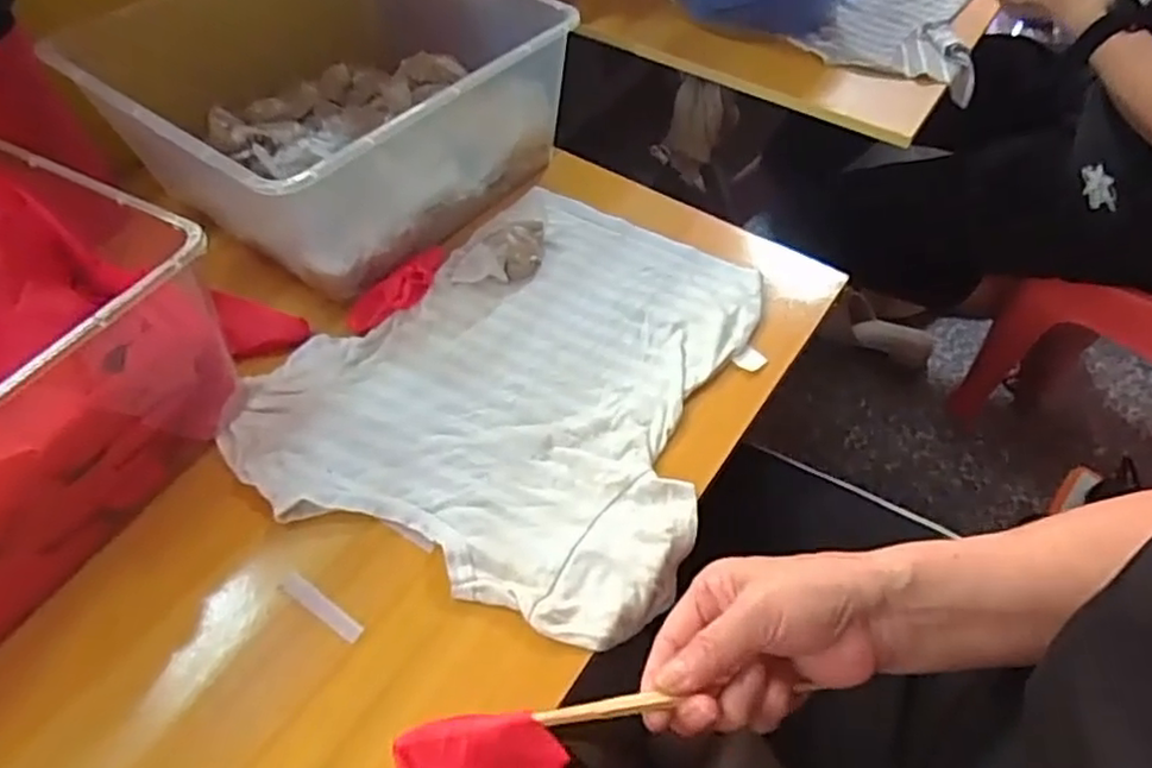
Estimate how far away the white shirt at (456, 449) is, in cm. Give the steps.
Opposite edges: (245, 381), (685, 555)
Real span ~ 34.2 cm
Span in the image = sqrt((685 - 245)**2 + (555 - 381)**2) = 473 px
Focal length ~ 750 px
Depth = focal length * real span / span in the image = 750 * 34.2 / 473 = 54.2 cm
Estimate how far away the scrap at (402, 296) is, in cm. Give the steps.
Opposite edges: (347, 326), (446, 255)
Real span ~ 9.3 cm
Span in the image = sqrt((446 - 347)**2 + (326 - 255)**2) = 122 px
Depth = focal length * real span / span in the image = 750 * 9.3 / 122 = 57.2 cm
